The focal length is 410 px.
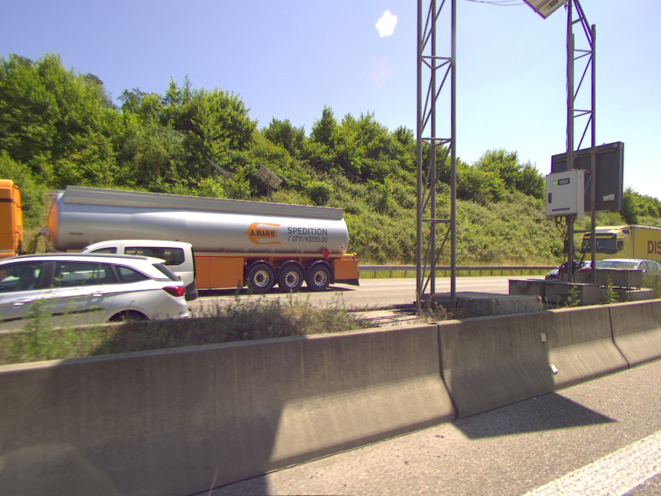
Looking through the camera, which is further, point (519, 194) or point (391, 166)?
point (519, 194)

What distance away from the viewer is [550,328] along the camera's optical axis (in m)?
5.19

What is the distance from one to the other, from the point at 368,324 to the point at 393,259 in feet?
92.0

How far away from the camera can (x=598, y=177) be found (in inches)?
282

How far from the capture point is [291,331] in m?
3.33

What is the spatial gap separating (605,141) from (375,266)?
19.8 m

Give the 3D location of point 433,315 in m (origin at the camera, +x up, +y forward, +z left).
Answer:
(-0.68, 4.30, -1.07)

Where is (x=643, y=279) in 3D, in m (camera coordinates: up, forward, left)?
(-0.58, 8.05, -5.92)

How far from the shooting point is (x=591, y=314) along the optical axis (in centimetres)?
573

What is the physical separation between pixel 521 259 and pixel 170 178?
1313 inches

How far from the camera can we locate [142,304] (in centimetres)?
611

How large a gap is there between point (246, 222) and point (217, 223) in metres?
1.13

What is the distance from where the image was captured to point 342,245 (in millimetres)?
17429

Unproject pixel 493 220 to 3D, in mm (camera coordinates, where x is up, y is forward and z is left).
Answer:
(2876, 45301, -17699)

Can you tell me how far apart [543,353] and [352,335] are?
287 cm

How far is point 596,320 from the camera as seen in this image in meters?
5.82

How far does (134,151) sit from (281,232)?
65.7 ft

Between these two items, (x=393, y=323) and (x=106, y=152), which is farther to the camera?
(x=106, y=152)

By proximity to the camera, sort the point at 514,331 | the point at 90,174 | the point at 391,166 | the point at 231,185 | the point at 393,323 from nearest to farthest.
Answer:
the point at 393,323 → the point at 514,331 → the point at 90,174 → the point at 231,185 → the point at 391,166

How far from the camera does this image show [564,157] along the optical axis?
7207mm

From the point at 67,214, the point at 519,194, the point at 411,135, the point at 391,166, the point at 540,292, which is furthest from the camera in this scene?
the point at 519,194

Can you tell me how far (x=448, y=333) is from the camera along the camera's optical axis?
4069 mm

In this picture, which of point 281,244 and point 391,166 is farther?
point 391,166
